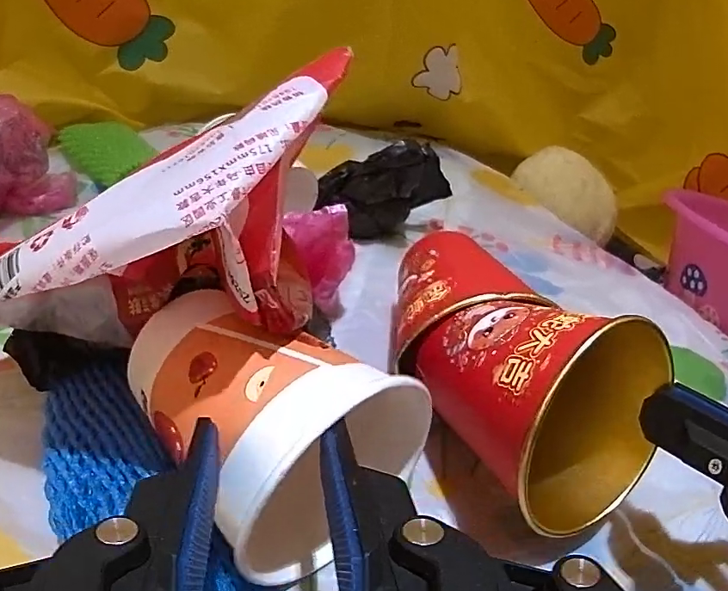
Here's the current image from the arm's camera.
Query: How much distance separates the camera from pixel 277,0 in cm? Leave out the unit.
Result: 43.3
Query: Depth order question: does pixel 603,142 come after pixel 508,546 going away from the camera?
Result: yes
Query: How far from the camera would you say pixel 221,22 is in cm? Leave out the unit.
Result: 45.0
Query: How far off is pixel 658,181 from whoever took this picture in cm? Leave out the unit.
Result: 66.8
Query: What's the distance between pixel 603,142 and pixel 9,181 in cm? Leave out the unit.
Result: 74.3
Query: What's the camera's distance to pixel 9,181 in cm? Leave out the unit.
Result: 29.6
Query: From the camera, how far is pixel 614,141 in cm? Leave out the unit.
Result: 69.6
